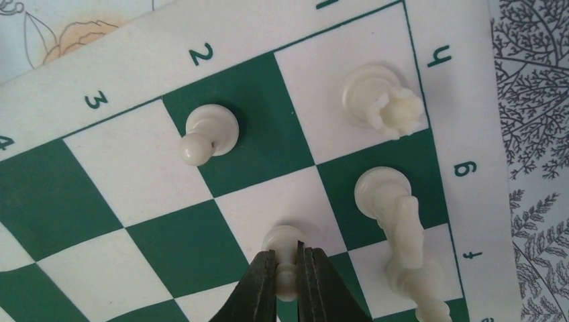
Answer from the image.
The real-world distance between pixel (402, 143) and pixel (474, 90) is approximately 2.5 centimetres.
Depth-wise, of pixel (402, 143) and pixel (26, 282), the nearer is pixel (402, 143).
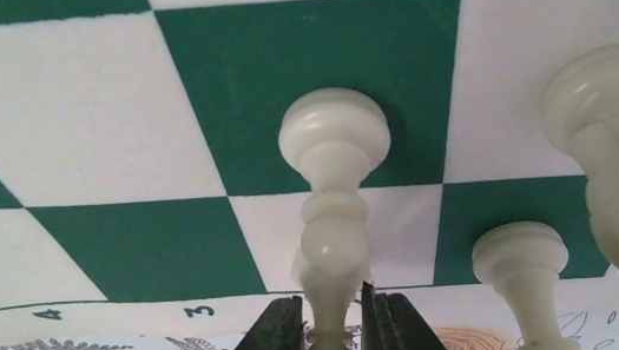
The real-world distance between pixel (140, 31) and pixel (434, 1) is approximately 3.6 centimetres.
Depth-wise, of pixel (514, 133) and pixel (22, 347), the nearer is pixel (514, 133).
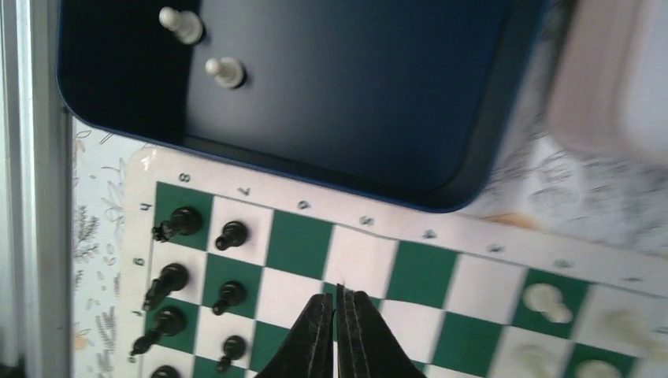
The real-world distance between pixel (131, 170) and pixel (502, 66) is approximately 21.3 centimetres.
Depth-wise, of pixel (213, 194) and pixel (502, 66), the nearer is pixel (502, 66).
